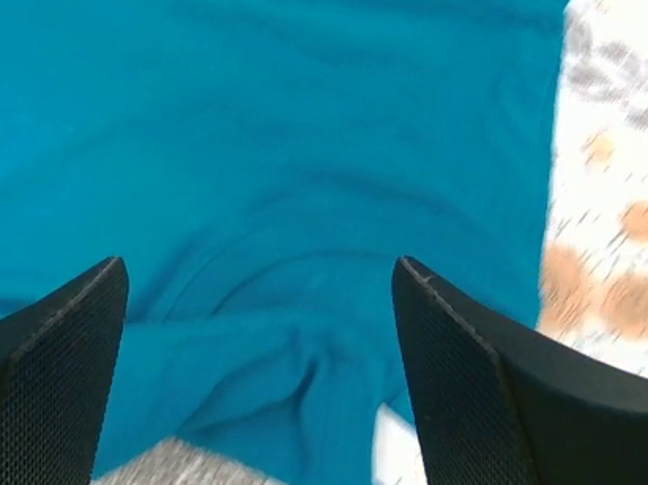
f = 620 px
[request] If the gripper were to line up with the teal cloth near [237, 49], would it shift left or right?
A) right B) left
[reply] B)
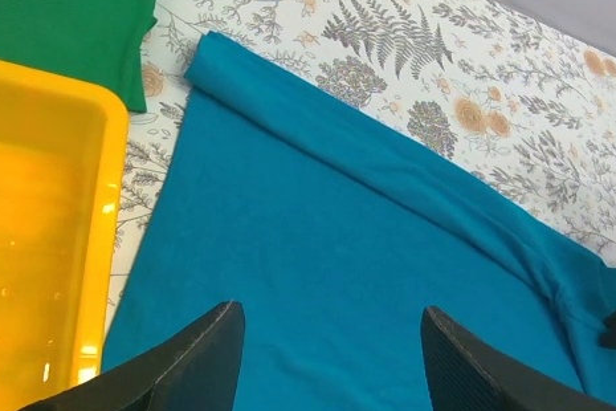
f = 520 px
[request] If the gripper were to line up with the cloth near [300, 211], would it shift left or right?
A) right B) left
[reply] B)
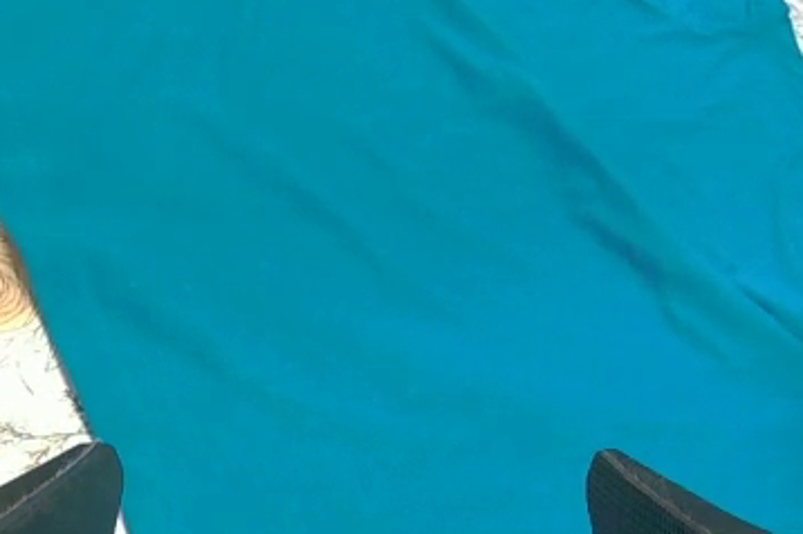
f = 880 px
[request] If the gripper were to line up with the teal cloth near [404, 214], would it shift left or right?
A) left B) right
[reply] B)
